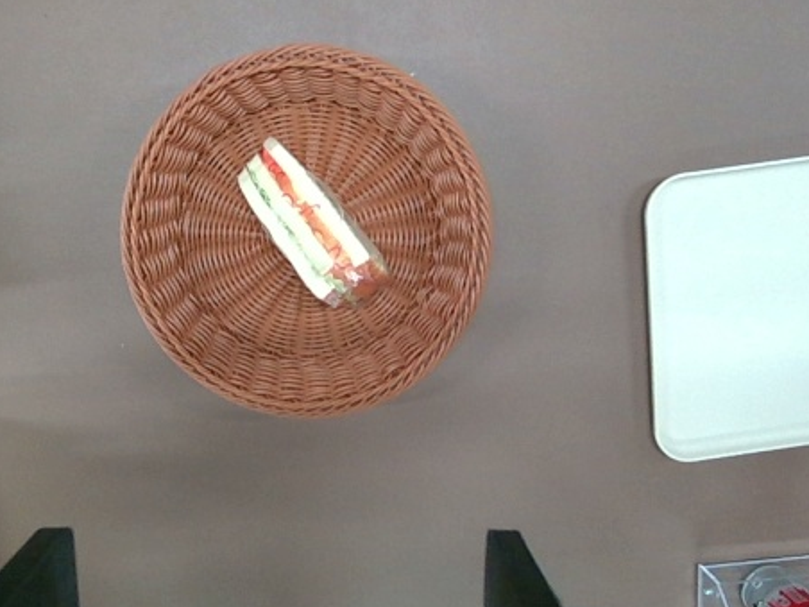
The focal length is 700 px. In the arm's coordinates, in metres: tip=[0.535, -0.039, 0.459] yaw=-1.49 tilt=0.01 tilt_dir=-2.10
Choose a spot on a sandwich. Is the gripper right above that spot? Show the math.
Sandwich: at (310, 222)
Where the gripper would land: (317, 289)
Gap right in the image ≈ -0.002 m
Gap up in the image ≈ 0.061 m
Image right, in the arm's axes = (cos(yaw), sin(yaw)) = (cos(-1.49), sin(-1.49)) = (0.081, -0.997)
Image up, in the arm's axes = (-sin(yaw), cos(yaw)) = (0.997, 0.081)
Move = gap right × image right + gap up × image up = -0.002 × (0.081, -0.997) + 0.061 × (0.997, 0.081) = (0.061, 0.007) m
Target = tip + move = (0.535, -0.039) + (0.061, 0.007) = (0.596, -0.032) m
Length of the move = √(0.061² + 0.007²) = 0.061 m
Lined up (within 0.02 m)? 0.061 ≥ 0.02, so no
